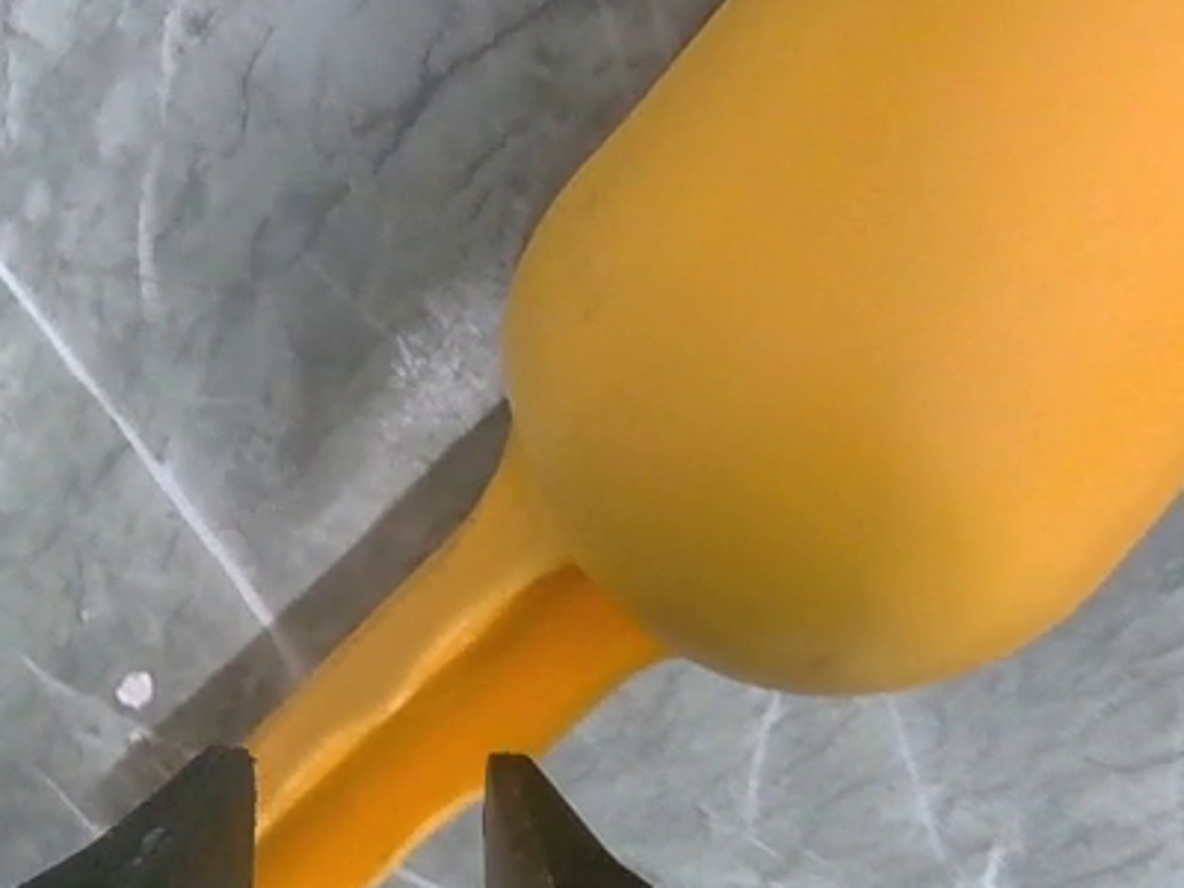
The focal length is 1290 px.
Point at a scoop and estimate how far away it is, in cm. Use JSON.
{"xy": [1004, 185], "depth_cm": 8.7}
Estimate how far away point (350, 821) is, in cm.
16.1
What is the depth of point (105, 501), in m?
0.165
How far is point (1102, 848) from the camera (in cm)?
18.9
